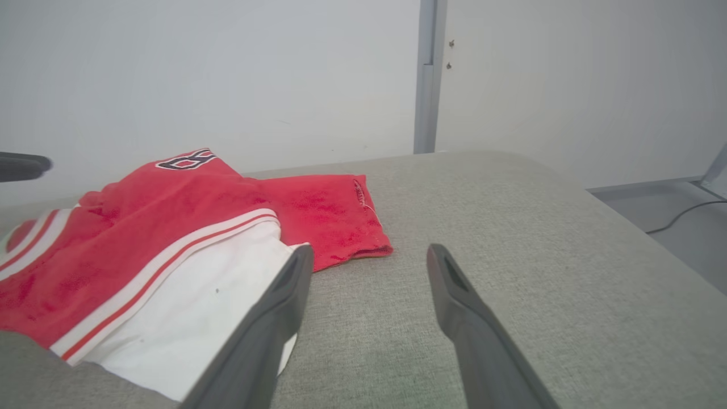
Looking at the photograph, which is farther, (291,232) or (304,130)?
(304,130)

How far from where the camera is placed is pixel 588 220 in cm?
25.4

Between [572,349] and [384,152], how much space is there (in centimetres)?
49.2

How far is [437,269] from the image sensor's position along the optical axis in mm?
89

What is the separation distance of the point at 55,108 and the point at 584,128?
1.053 meters

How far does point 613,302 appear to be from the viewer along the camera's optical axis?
0.596 feet

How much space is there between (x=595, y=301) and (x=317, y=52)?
500 millimetres

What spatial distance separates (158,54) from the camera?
0.436 metres

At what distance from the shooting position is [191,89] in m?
0.474

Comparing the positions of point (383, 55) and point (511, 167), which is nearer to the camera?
point (511, 167)

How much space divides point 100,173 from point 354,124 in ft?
1.632

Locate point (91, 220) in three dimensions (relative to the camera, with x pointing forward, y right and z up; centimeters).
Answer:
(19.1, -19.1, -1.2)

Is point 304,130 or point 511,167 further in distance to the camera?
point 304,130

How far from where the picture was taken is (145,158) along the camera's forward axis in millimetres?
521

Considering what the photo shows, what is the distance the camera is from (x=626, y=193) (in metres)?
0.830

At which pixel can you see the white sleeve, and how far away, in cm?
[188, 317], 17.0 cm

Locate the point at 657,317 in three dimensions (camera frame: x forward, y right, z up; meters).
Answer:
(0.172, 0.192, -0.074)

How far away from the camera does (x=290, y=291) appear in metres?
0.081
